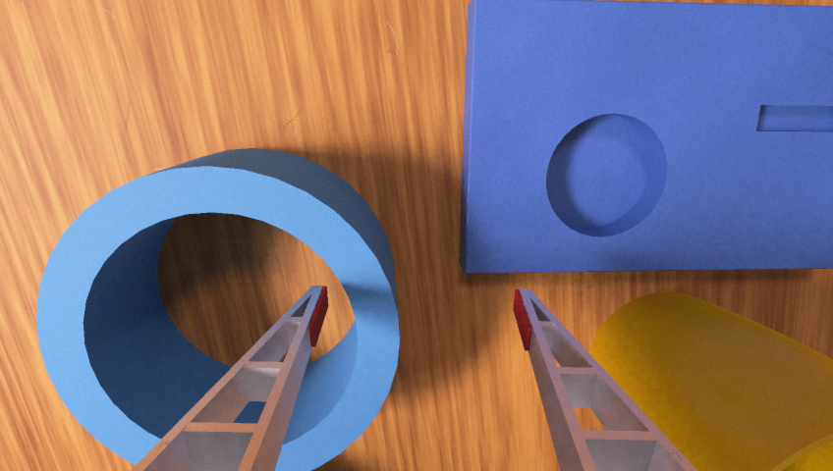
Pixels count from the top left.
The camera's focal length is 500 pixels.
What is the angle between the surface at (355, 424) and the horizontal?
0°
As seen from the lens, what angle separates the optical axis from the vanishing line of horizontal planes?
74°
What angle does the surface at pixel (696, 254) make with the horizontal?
0°
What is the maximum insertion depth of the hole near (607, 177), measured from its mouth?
1.2cm
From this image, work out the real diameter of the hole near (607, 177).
4.3cm
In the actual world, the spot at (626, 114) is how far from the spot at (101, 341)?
17.9cm
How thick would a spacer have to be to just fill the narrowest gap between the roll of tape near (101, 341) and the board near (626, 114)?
2.5cm
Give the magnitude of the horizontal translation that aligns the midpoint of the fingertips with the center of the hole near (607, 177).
7.2cm
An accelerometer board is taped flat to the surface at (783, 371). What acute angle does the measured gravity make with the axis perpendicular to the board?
89°
